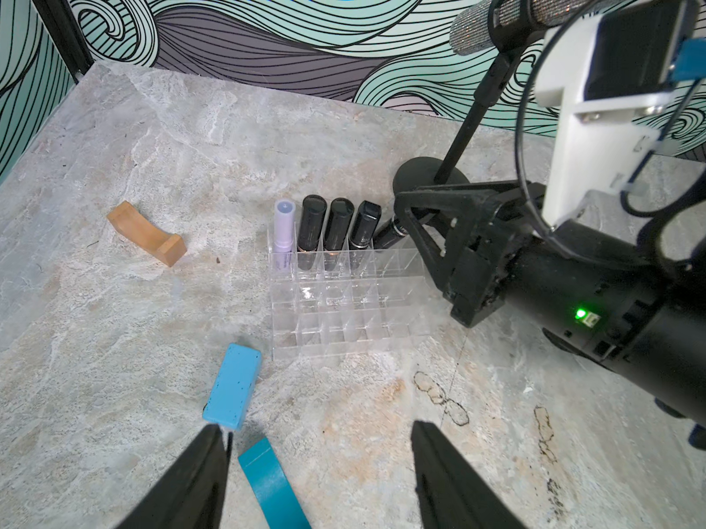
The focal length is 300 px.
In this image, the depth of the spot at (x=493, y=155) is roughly 51.5 cm.
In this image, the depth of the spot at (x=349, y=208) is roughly 26.7 cm.
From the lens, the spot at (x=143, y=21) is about 41.1 cm away.
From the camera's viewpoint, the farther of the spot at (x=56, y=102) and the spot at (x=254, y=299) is the spot at (x=56, y=102).
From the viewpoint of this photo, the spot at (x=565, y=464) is 29.4 cm away.
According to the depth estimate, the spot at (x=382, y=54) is 47.9 cm from the camera.
